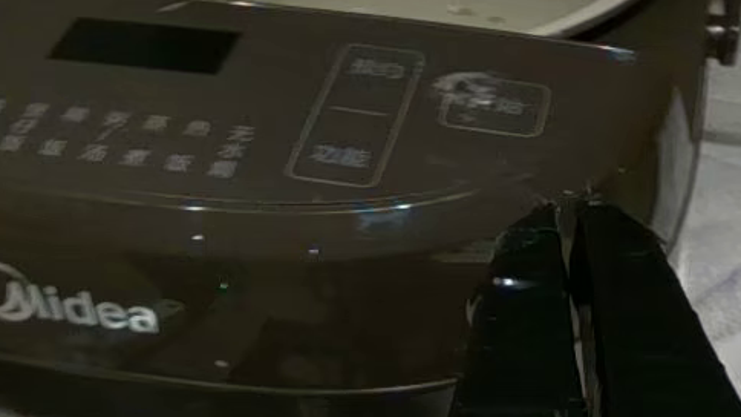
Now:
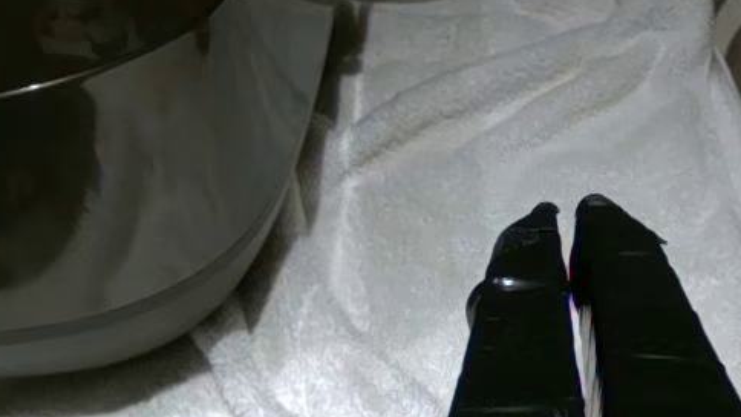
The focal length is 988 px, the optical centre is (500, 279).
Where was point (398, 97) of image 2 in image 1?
[734, 278]
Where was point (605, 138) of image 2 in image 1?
out of view
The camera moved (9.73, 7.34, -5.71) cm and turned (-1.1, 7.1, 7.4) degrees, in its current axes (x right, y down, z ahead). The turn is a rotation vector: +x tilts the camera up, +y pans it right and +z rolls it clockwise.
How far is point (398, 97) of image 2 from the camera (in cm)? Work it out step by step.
Same point in image 1: (734, 278)
Lens distortion: small
With the camera's turn undone = (734, 278) rotated by (1.1, -7.1, -7.4) degrees = (605, 238)
Disparity in x = 605 - 398 = 207 px
Pixels from centre = 605 - 500 = 105 px
Depth = (focal length * move right - pixels from centre * move ahead) / disparity = (988 * 9.73 - 105 * (-5.71)) / 207 = (9613.24 - (-599.55)) / 207 = 10212.79 / 207 = 49.3 cm
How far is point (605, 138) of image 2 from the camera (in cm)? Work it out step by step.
Same point in image 1: out of view, so can't triangulate
Depth by eye ~ 50.5 cm
